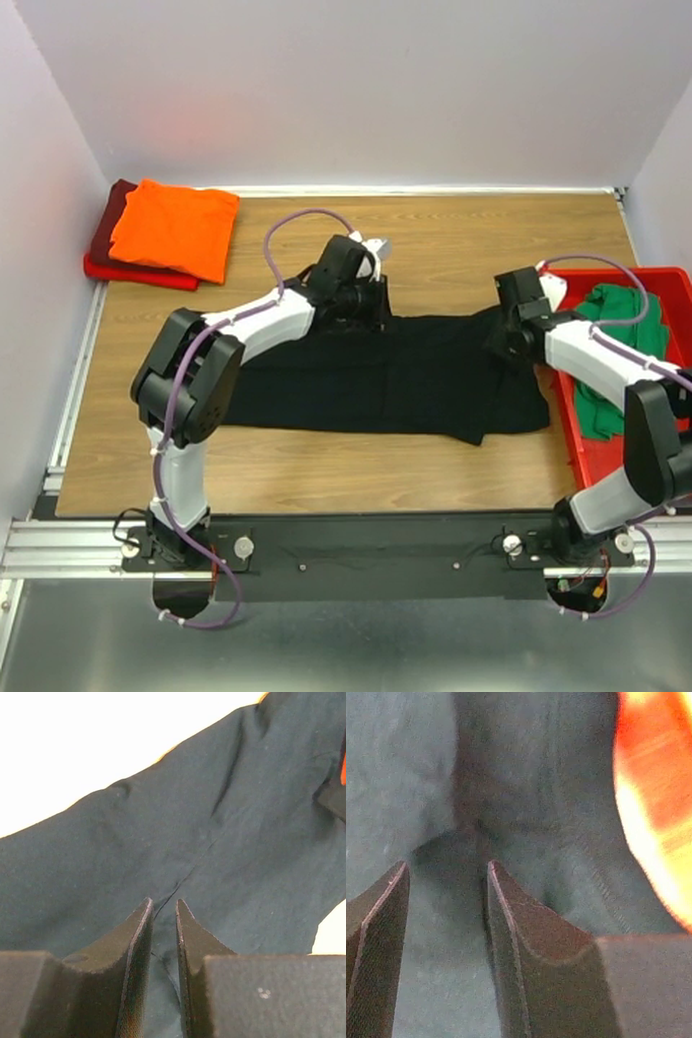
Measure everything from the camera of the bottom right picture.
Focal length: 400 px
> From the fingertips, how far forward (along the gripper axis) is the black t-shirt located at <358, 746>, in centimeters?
4.8
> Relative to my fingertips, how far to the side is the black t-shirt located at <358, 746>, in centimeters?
3.6 left
